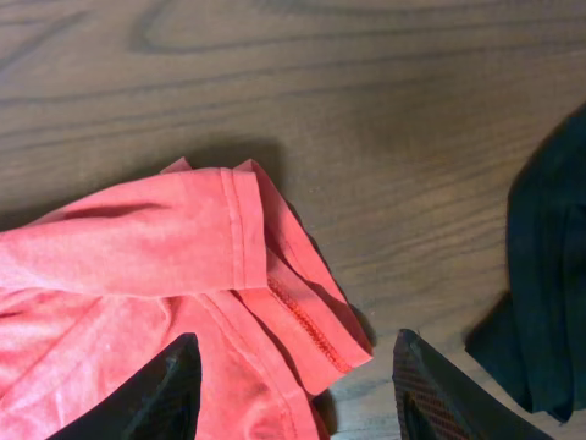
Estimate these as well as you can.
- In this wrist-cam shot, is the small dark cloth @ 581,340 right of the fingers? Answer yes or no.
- yes
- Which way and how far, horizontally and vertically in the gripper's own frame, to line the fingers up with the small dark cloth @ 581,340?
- right by 14.1 centimeters / down by 6.4 centimeters
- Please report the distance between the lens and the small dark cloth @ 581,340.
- approx. 19.3 centimeters
